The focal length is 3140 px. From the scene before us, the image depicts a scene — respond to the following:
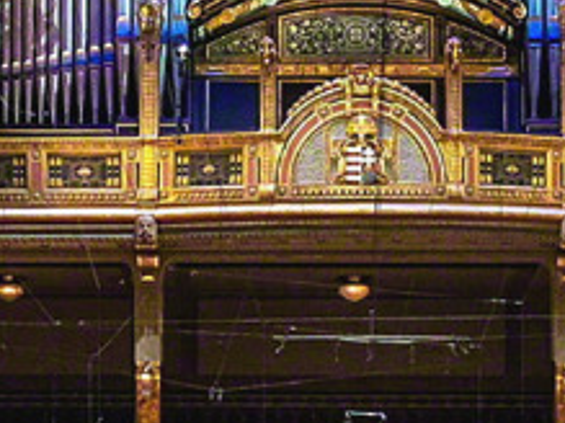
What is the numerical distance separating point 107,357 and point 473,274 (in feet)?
13.2

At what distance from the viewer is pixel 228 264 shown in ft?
84.4

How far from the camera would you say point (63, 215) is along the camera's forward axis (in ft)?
83.0

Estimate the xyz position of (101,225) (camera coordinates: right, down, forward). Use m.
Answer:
(-1.45, 0.11, 25.33)

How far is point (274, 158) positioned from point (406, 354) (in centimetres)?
434

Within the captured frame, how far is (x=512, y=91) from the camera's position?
1021 inches

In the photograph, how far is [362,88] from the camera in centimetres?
2487

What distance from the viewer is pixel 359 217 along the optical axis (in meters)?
24.8

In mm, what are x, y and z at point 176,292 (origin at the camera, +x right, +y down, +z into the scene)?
(-950, 730, 28224)

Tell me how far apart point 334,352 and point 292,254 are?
3605mm

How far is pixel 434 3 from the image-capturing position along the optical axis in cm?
2567

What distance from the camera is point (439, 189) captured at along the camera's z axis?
24887mm

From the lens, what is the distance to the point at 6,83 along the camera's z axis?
26254 millimetres

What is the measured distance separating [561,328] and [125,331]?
5.39m

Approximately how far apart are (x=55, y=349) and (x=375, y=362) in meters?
2.94

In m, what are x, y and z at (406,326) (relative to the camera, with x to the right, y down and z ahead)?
(1.13, 1.04, 28.53)

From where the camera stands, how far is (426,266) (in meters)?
25.9

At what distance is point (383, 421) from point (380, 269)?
2288mm
